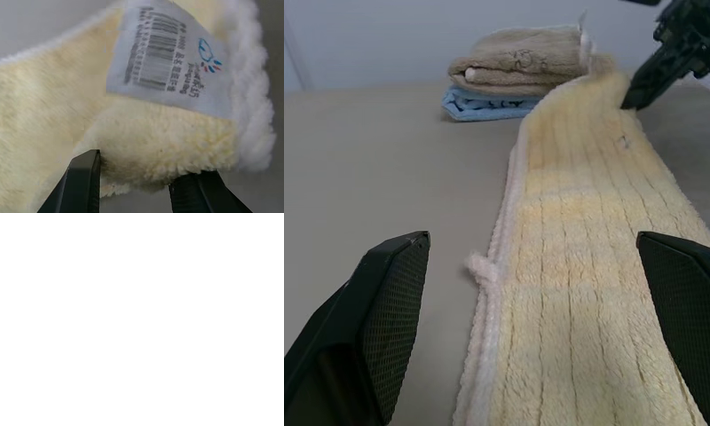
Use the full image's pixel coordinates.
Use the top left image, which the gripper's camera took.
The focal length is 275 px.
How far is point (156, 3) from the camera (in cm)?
9.6
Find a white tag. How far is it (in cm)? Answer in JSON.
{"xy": [171, 58], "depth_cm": 8.3}
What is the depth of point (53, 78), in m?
0.151
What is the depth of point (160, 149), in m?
0.076
